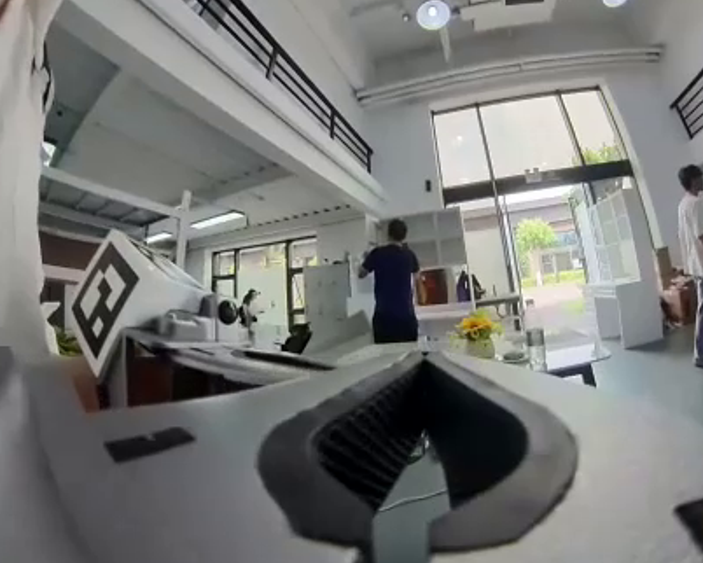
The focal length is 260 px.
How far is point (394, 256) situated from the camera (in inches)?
90.10

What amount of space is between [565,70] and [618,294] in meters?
4.147

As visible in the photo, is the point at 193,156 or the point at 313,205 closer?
the point at 193,156

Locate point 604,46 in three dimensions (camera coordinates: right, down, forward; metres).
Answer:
(4.240, -4.028, 2.006)

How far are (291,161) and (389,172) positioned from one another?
2.391 m

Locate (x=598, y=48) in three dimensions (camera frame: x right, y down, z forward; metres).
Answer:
(4.123, -3.975, 2.067)

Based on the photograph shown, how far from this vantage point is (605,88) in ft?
7.857

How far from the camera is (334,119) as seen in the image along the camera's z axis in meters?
3.489

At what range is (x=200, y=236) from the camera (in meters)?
6.565

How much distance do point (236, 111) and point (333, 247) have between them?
3.175 meters

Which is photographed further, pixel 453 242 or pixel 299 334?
pixel 299 334

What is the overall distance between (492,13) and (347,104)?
2912 mm

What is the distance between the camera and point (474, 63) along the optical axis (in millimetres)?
3223

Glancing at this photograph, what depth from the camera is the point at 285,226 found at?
17.486 ft

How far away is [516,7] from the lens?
2.084 m

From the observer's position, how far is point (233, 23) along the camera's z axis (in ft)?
5.940

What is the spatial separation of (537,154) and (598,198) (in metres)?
1.329

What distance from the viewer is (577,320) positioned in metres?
3.235

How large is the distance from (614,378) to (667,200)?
325.2cm

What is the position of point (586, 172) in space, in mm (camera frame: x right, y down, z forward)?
(3838, -1685, 2960)

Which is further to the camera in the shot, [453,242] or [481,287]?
[481,287]
